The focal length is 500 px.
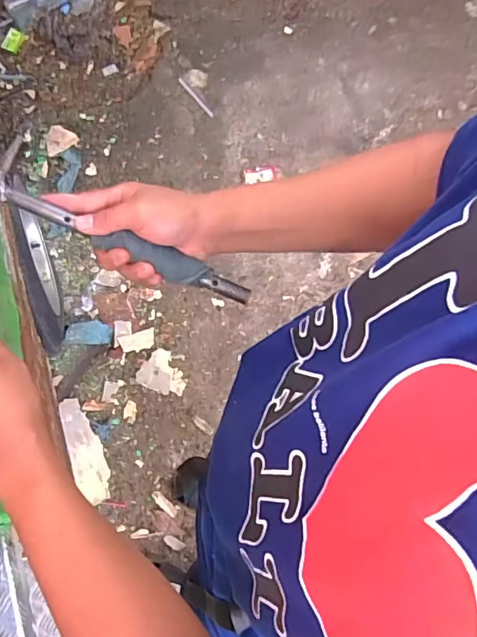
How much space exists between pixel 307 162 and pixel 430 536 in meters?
1.553

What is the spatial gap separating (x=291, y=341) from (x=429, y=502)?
200mm

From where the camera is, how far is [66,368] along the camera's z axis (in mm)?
1265

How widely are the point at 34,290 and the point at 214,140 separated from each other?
83.7 cm

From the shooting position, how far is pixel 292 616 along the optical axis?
0.262 meters

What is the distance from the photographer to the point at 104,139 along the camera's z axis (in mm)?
1517

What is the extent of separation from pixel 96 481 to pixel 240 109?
119.8 centimetres

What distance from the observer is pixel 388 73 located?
1.746m

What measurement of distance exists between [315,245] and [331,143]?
1.295 meters

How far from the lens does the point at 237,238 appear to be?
451 mm

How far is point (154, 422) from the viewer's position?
132.2cm

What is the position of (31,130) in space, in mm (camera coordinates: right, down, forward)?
(-659, -579, 1463)

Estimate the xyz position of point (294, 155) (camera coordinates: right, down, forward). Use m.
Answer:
(0.137, -0.493, 1.623)

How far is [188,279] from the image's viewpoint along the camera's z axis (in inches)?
17.64

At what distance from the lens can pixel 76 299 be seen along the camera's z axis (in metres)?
1.365

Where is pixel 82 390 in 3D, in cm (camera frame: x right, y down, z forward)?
(-44.6, 20.1, 130.0)

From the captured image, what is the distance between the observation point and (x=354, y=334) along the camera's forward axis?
1.019 ft

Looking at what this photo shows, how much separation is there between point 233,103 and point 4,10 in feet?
2.711
